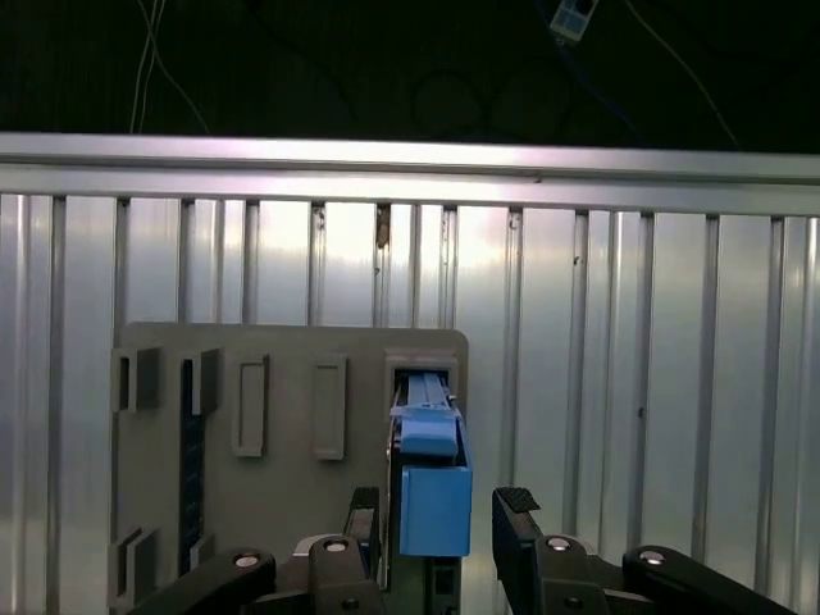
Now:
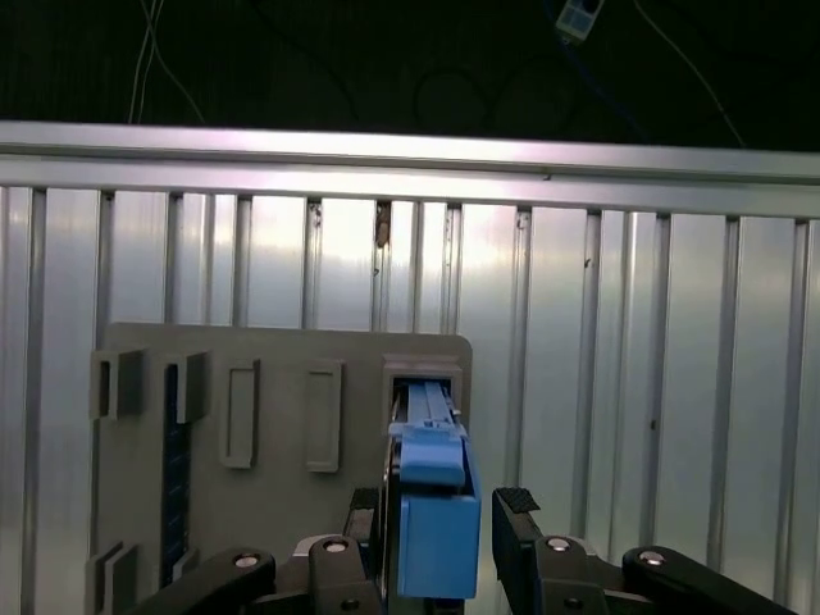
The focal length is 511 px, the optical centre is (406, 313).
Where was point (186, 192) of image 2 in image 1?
[197, 198]
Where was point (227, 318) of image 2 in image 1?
[237, 316]
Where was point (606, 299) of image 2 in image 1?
[594, 295]
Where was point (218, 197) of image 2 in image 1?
[227, 203]
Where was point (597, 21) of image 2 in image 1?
[591, 22]
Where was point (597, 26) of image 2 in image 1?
[591, 27]
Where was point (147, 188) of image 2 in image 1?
[161, 195]
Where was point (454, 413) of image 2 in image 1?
[450, 398]
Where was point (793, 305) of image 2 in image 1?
[771, 298]
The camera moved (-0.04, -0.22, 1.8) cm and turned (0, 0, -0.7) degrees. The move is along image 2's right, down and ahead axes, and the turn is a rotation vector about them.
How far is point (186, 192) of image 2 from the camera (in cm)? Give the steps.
In image 1: (197, 198)
Lens distortion: small
Corrected for the turn = (197, 198) rotated by (0, 0, 0.7) degrees = (198, 195)
Parallax in x = 198 − 186 = 12 px
Pixels from centre = 198 − 406 = -208 px
Depth = (focal length × move right − pixels from centre × move ahead) ÷ parallax = (511 × (-0.04) − (-208) × 1.8) ÷ 12 = (-20.44 − (-374.4)) ÷ 12 = 353.96 ÷ 12 = 29.5 cm
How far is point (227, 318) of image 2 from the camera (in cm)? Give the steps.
In image 1: (237, 316)
Lens distortion: small
Corrected for the turn = (237, 316) rotated by (0, 0, 0.7) degrees = (237, 314)
Parallax in x = 237 − 227 = 10 px
Pixels from centre = 237 − 406 = -169 px
Depth = (focal length × move right − pixels from centre × move ahead) ÷ parallax = (511 × (-0.04) − (-169) × 1.8) ÷ 10 = (-20.44 − (-304.2)) ÷ 10 = 283.76 ÷ 10 = 28.4 cm
